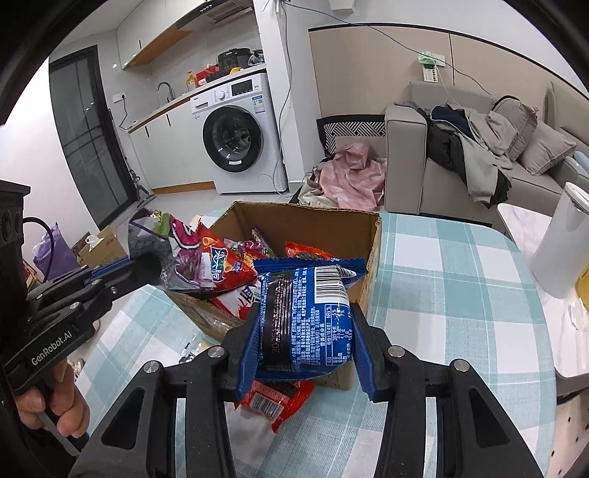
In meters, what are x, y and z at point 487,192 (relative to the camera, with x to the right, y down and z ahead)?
(0.839, -0.285, 0.753)

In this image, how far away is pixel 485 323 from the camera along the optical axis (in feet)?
0.676

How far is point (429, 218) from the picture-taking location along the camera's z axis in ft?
1.245

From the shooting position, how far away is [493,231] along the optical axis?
0.324 m

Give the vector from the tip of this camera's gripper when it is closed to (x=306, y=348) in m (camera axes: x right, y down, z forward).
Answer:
(0.000, 0.003, -0.040)

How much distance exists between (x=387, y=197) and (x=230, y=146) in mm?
1264

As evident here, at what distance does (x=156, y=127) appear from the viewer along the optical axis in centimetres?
167.3

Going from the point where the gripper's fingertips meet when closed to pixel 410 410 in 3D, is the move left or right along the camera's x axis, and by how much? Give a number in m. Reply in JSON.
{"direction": "right", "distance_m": 0.028}

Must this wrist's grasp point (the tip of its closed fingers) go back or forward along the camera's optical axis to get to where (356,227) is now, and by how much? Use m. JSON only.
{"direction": "forward", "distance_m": 0.115}

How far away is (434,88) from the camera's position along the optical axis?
108.6 cm

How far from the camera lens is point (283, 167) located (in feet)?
5.135

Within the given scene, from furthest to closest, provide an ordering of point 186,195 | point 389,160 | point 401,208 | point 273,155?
point 186,195 → point 273,155 → point 401,208 → point 389,160

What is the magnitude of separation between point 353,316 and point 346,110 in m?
1.969

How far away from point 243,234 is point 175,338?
0.188 m

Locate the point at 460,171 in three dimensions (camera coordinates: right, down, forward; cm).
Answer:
(72.0, -38.3, 81.1)

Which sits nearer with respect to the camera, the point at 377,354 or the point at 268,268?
the point at 377,354

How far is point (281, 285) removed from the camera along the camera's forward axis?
0.107m

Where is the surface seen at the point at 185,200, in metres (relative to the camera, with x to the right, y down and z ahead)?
(-1.211, -0.540, 2.015)

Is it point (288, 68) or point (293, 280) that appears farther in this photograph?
point (288, 68)

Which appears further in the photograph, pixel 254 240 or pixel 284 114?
pixel 284 114

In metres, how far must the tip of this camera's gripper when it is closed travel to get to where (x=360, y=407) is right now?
0.135

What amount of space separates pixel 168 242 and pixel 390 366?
6.27 inches

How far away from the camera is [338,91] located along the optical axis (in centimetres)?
149.5

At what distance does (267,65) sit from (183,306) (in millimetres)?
1505

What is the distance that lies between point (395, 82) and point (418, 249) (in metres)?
1.705

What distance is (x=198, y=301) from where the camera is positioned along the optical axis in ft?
0.577

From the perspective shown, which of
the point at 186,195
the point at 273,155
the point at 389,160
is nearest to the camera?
the point at 389,160
